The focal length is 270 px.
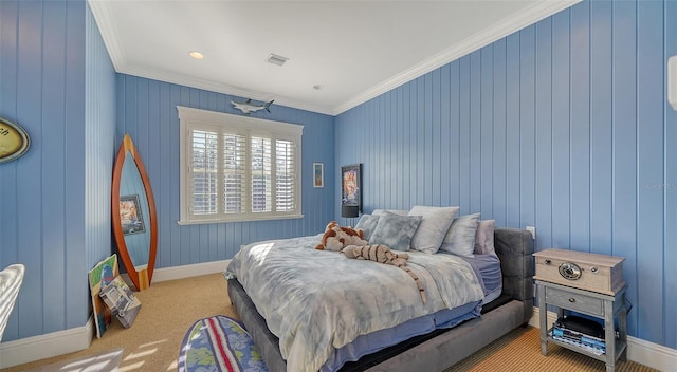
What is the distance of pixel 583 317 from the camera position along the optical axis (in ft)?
6.92

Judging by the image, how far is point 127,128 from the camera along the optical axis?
355 cm

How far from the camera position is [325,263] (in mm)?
2086

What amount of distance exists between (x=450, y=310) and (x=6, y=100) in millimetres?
3414

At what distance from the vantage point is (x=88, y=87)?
2244mm

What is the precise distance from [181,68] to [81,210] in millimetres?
2267

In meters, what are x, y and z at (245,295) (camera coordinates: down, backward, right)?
(0.97, -2.42, -0.82)

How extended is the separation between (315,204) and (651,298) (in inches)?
163

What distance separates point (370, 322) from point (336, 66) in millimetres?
3060

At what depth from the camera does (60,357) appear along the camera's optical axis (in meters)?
2.02

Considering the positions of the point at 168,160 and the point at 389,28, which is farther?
the point at 168,160

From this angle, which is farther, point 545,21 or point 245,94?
point 245,94

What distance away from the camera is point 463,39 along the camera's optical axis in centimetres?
291

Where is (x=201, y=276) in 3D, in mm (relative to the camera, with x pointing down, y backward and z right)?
(1301, -3936, -1970)

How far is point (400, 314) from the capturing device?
64.5 inches

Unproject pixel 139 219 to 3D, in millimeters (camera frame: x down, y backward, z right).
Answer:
(427, -3508, -2556)

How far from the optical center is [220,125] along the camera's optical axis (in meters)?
4.16

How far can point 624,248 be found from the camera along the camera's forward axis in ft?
6.53

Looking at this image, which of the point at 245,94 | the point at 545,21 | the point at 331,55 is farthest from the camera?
the point at 245,94

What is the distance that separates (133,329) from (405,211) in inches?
116

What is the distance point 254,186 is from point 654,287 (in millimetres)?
4441

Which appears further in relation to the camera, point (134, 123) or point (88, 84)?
point (134, 123)

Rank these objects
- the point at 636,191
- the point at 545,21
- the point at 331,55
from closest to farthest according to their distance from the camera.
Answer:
the point at 636,191
the point at 545,21
the point at 331,55
